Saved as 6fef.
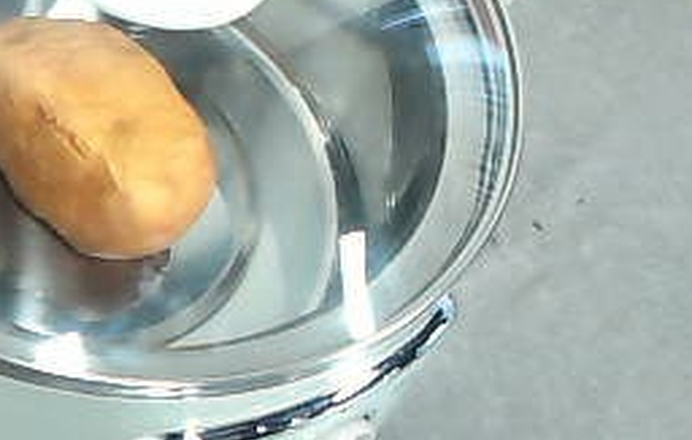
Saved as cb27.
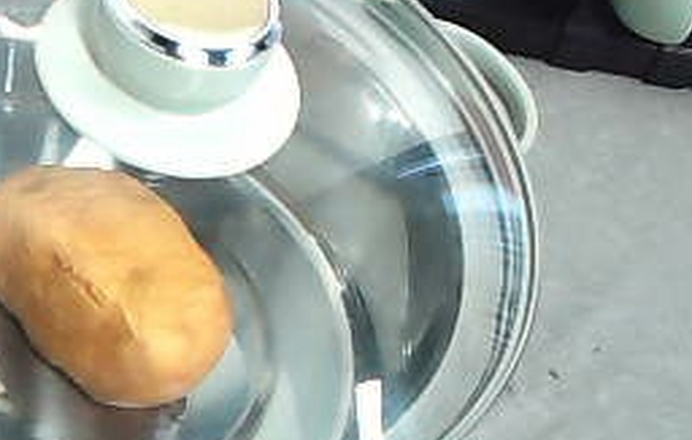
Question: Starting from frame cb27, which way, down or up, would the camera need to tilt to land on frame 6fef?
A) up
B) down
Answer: B

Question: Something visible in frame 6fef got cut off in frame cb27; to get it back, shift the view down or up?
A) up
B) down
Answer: B

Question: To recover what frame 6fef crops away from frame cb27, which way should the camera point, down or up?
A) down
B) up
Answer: B

